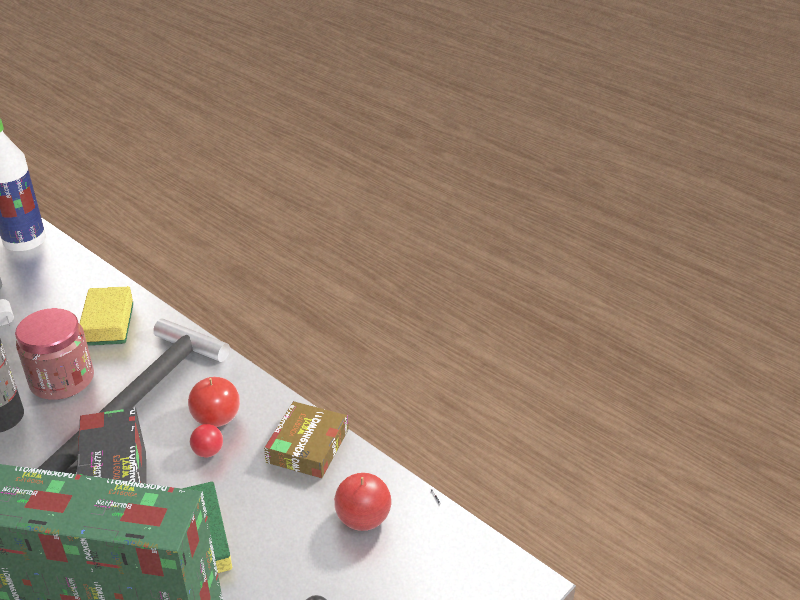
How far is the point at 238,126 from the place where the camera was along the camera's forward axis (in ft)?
10.788

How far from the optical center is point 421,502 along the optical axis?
3.699 ft

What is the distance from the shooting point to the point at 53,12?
4.043m

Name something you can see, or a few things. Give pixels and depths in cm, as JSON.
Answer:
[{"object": "jar", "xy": [54, 353], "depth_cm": 120.9}, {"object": "ball", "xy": [206, 440], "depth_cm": 115.5}]

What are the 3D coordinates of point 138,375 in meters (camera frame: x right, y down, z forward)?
(-0.349, 0.101, 1.293)

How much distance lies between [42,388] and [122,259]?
150.5cm

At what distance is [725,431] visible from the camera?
7.192 feet

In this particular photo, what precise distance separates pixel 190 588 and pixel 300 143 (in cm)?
253.6

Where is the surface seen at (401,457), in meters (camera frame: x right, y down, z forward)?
(0.003, 0.346, 2.125)

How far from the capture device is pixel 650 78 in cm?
359.2

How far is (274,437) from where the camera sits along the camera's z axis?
1.169m

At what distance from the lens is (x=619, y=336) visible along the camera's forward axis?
2447 mm

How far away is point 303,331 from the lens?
2.455m

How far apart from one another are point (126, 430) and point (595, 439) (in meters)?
1.313

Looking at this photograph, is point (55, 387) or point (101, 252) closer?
point (55, 387)

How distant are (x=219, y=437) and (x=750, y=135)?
261.8cm

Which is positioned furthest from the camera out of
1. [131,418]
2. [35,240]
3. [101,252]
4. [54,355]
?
[101,252]
